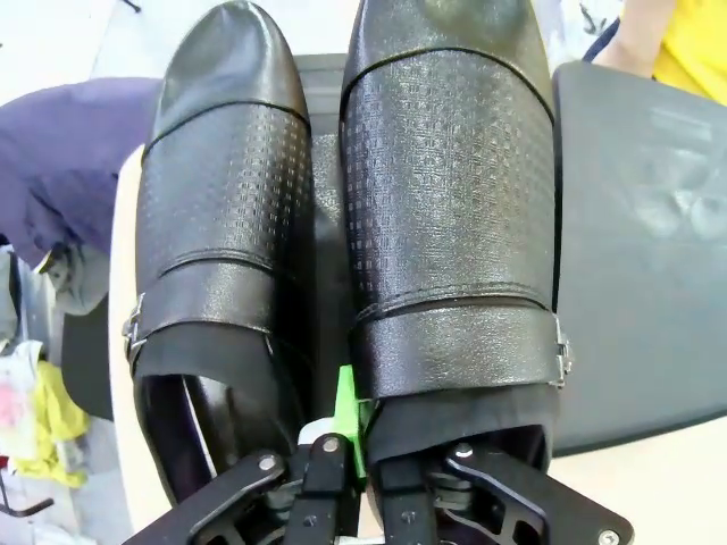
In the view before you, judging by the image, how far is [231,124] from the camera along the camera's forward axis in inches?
6.25

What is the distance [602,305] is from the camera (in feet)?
0.735

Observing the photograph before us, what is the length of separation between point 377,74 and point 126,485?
0.361 metres

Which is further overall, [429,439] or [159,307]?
[159,307]

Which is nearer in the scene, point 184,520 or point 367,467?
point 184,520

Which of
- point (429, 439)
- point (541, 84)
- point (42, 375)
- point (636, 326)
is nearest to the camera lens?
point (429, 439)

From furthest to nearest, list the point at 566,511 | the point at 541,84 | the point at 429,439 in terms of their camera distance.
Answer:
1. the point at 541,84
2. the point at 429,439
3. the point at 566,511

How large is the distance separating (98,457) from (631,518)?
1513 mm

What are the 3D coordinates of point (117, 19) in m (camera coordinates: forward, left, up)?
(1.268, 1.050, 1.096)

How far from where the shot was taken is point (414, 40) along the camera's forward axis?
11.3 centimetres

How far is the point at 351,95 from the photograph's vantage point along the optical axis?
0.124m

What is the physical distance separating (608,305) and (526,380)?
0.552 ft

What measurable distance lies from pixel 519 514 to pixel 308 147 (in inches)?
6.21

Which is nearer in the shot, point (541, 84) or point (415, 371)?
point (415, 371)

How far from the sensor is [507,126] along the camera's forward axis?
0.374 feet

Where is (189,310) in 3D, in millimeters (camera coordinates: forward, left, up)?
(129, 59, -11)

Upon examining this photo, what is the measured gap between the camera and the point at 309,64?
0.654 feet

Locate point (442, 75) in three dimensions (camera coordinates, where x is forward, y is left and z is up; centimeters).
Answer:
(11.1, -2.3, 6.1)

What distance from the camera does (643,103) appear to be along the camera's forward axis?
20.6 cm

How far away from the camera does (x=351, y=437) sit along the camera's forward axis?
10.6cm

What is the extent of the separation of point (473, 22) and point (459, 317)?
9.5cm

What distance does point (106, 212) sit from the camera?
0.626 meters

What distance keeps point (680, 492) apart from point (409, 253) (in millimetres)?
427
